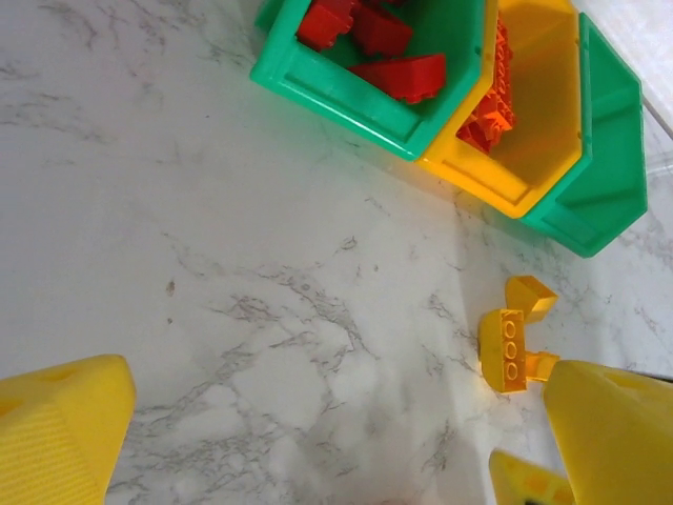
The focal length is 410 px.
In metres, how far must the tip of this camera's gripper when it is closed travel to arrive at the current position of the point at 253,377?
0.142

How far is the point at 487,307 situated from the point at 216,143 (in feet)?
0.826

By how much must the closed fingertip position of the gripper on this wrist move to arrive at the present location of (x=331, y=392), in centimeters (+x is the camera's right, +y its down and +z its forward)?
(-0.3, 5.7, 15.5)

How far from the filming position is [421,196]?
31.9 centimetres

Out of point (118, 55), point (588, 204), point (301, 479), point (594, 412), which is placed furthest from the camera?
point (588, 204)

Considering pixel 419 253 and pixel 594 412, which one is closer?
pixel 594 412

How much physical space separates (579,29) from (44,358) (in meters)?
0.434

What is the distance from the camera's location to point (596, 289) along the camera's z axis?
1.517ft

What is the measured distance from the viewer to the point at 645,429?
66 mm

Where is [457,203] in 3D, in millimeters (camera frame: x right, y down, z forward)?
(102, -39, 343)

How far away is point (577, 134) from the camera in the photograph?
1.020ft

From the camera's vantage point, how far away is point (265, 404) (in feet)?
0.741

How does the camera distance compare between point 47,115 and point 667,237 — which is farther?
point 667,237

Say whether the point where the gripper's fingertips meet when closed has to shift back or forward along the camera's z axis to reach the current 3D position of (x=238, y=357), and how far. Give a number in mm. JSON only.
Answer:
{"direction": "forward", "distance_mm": 126}

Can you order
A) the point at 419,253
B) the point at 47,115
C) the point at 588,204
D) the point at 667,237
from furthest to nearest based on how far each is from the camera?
the point at 667,237 → the point at 588,204 → the point at 419,253 → the point at 47,115

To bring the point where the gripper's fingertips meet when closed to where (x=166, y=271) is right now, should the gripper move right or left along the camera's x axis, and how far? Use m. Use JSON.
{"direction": "left", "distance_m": 0.086}

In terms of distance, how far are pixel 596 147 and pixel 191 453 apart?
45.2 cm

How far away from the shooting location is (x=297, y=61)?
21.9 cm

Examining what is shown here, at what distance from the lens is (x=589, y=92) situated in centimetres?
32.6

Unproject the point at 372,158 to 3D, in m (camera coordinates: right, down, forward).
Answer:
(0.027, -0.066, 0.296)

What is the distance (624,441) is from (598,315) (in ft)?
1.509

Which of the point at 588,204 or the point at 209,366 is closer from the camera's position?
the point at 209,366

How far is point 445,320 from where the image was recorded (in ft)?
1.035

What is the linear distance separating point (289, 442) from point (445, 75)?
236mm

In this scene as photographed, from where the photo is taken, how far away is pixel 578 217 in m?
0.361

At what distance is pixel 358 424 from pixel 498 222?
0.728 feet

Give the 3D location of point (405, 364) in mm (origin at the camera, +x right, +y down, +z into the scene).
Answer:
(49, 79, 287)
